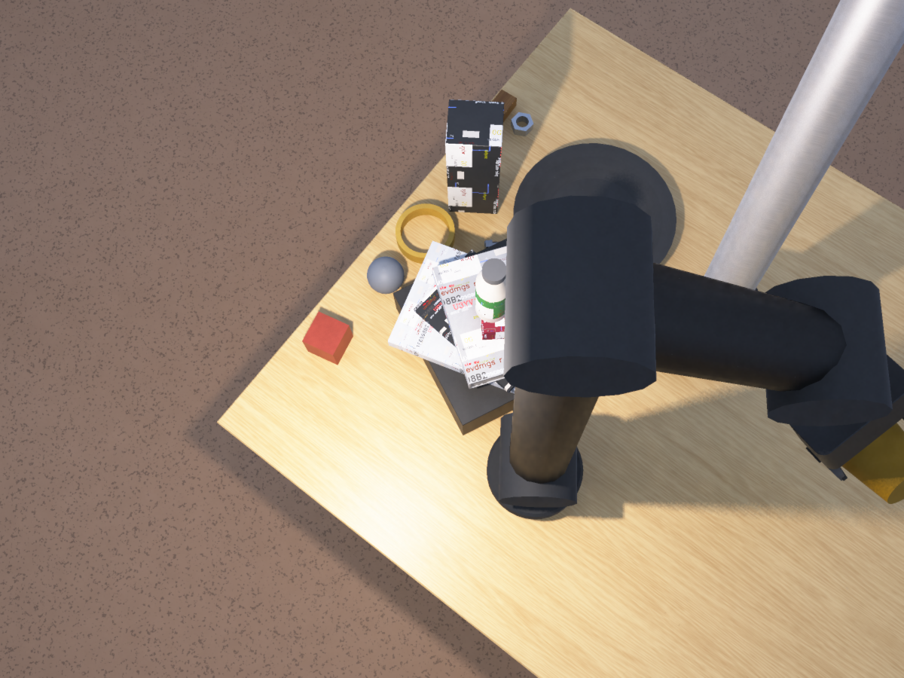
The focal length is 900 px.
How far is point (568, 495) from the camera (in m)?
1.16
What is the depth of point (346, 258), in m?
2.27
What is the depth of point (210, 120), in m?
2.40
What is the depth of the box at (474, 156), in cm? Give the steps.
True span ≈ 7.6 cm
Endpoints: (446, 155), (500, 158)
Span in pixels = √((500 − 446)² + (158 − 155)²) = 54 px
Depth = focal length × true span ÷ span in pixels = 900 × 7.6 ÷ 54 = 126.7 cm
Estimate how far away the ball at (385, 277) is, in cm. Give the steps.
True span ≈ 5.5 cm
Endpoints: (385, 256), (385, 293)
Span in pixels = 293 − 256 = 37 px
Depth = focal length × true span ÷ span in pixels = 900 × 5.5 ÷ 37 = 133.8 cm
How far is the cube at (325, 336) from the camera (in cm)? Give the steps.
True span ≈ 6.2 cm
Endpoints: (309, 328), (347, 347)
Span in pixels = √((347 − 309)² + (347 − 328)²) = 42 px
Depth = focal length × true span ÷ span in pixels = 900 × 6.2 ÷ 42 = 132.9 cm
